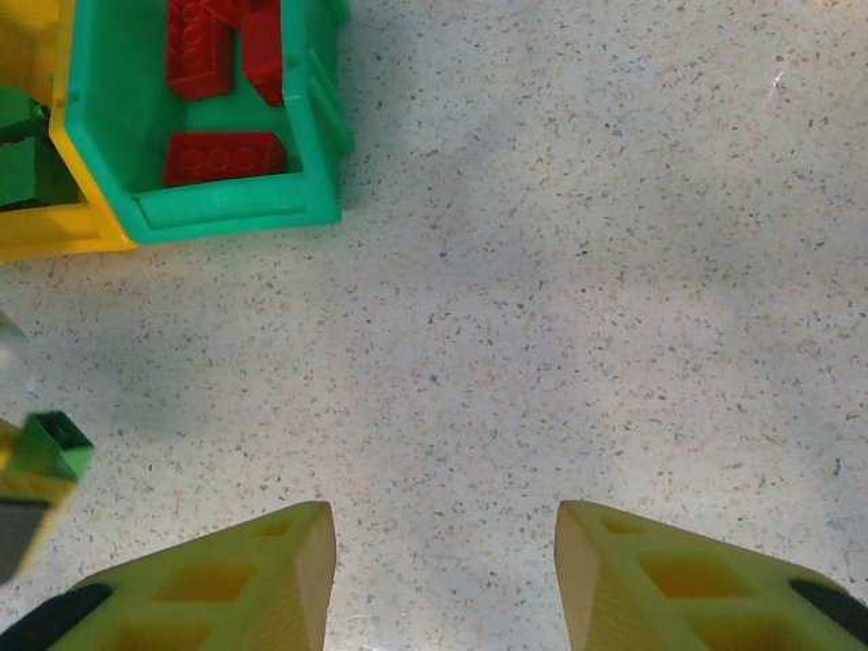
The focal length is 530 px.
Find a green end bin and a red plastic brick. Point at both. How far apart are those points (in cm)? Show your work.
Green end bin: pixel (125, 114), depth ≈ 27.9 cm
Red plastic brick: pixel (200, 156), depth ≈ 30.1 cm
Difference in the image plane ≈ 3.4 cm
Depth difference = 30.1 − 27.9 = 2.2 cm
Straight-line distance = √(difference in the image plane² + depth difference²) = √(3.4² + 2.2²) = 4.0 cm
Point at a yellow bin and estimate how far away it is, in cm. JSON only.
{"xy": [34, 26], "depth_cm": 35.5}
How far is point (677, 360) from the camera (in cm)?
26.0
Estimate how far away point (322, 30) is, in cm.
28.2
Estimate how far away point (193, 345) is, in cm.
31.0
